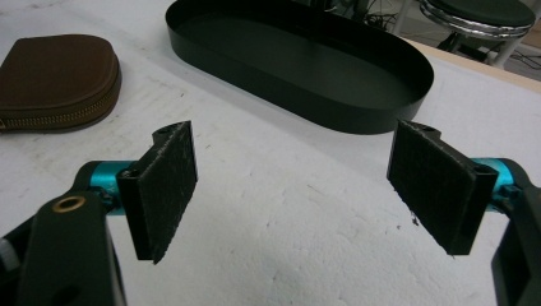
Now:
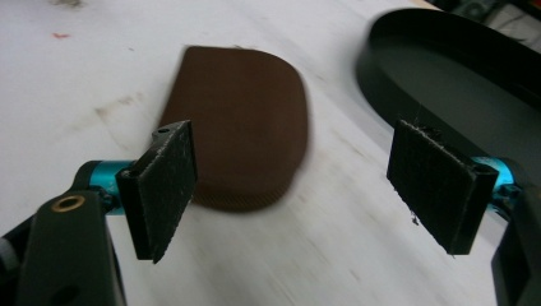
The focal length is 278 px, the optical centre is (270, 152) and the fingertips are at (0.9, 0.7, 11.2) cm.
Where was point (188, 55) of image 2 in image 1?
[15, 46]
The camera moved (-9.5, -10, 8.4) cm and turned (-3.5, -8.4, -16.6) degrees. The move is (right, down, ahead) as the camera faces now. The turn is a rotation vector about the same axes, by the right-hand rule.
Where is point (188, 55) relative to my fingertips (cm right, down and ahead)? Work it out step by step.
Same point in image 1: (15, 46)
Lens distortion: small
Corrected for the turn = (15, 46) rotated by (3.5, 8.4, 16.6) degrees = (113, -20)
Parallax in x = 113 − 188 = -75 px
Pixels from centre = 113 − 270 = -157 px
Depth = (focal length × move right − pixels from centre × move ahead) ÷ parallax = (278 × (-9.5) − (-157) × 8.4) ÷ (-75) = (-2641 − (-1318.8)) ÷ (-75) = -1322.2 ÷ (-75) = 17.6 cm
Right of the camera = (x − centre x) × depth ÷ focal length = (188 − 270) × 17.6 ÷ 278 = -5.2 cm
Down from the camera = (y − centre y) × depth ÷ focal length = (55 − 152) × 17.6 ÷ 278 = -6.1 cm
Offset = (right, down, depth) − fingertips = (-5.2, -6.1, 17.6) − (0.9, 0.7, 11.2) = (-6.1, -6.8, 6.4) cm
If I closed now, would that point be between the fingertips? no
